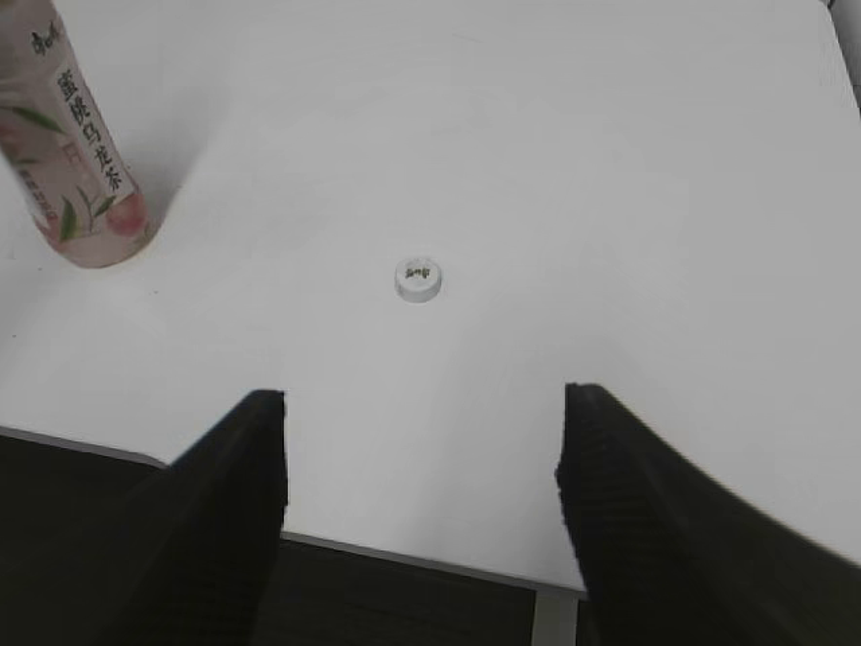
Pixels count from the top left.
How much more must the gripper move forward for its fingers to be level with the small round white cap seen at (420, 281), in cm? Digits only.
28.5

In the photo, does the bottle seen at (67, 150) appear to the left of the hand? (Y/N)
Y

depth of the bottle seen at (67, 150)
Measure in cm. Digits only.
36.7

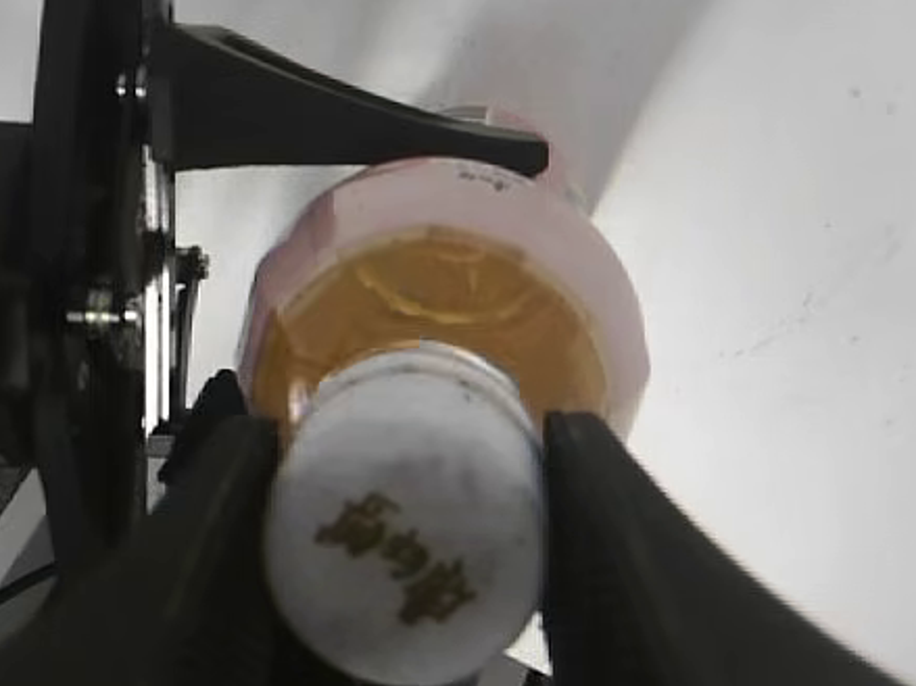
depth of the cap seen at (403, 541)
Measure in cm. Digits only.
10.2

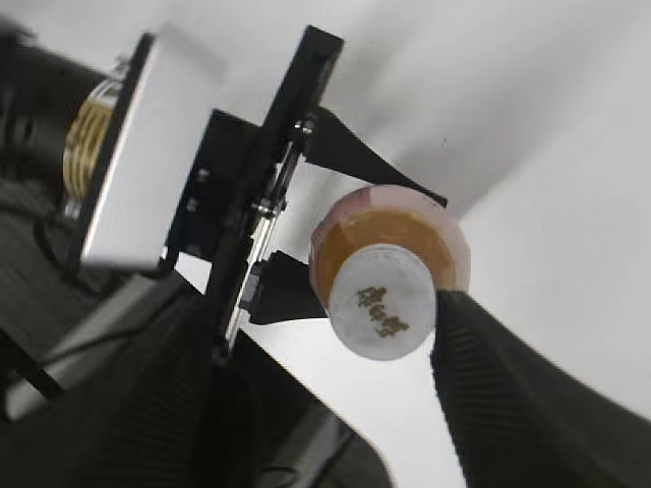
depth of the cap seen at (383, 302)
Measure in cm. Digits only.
13.1

